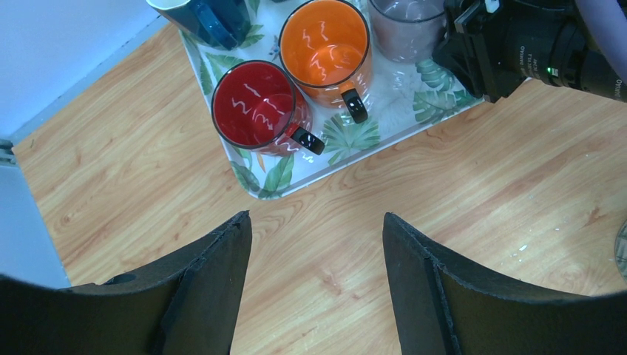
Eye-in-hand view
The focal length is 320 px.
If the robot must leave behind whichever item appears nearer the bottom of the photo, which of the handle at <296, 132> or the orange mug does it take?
the orange mug
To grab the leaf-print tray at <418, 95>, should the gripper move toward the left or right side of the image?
right
